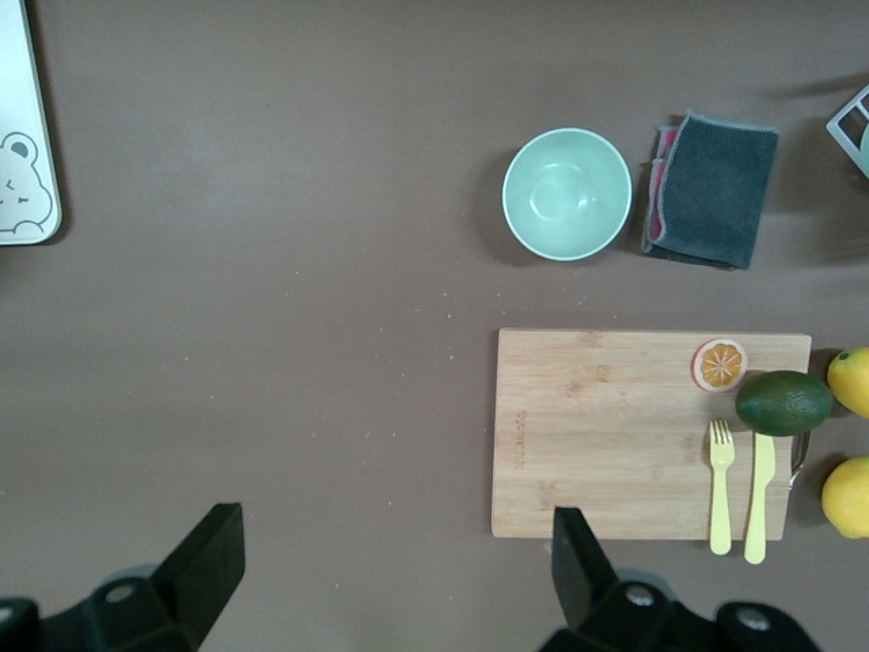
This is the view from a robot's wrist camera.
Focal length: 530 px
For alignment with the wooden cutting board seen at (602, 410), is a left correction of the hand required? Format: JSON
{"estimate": false}
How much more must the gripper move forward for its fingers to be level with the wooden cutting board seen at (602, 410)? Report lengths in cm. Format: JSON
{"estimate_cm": 39.0}
